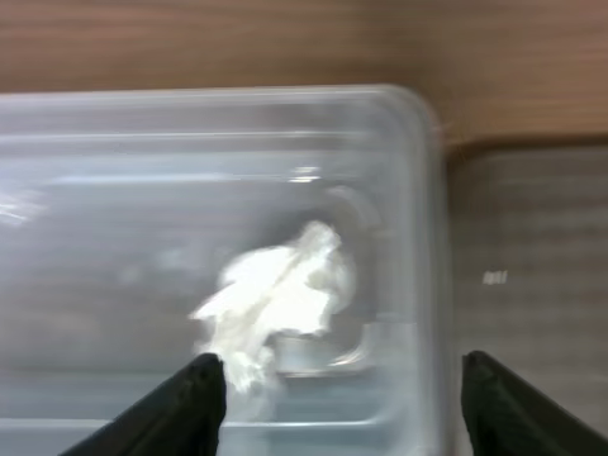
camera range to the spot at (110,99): 27 cm
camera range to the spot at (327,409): 23 cm
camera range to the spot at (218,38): 26 cm
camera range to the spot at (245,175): 25 cm
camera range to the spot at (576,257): 22 cm
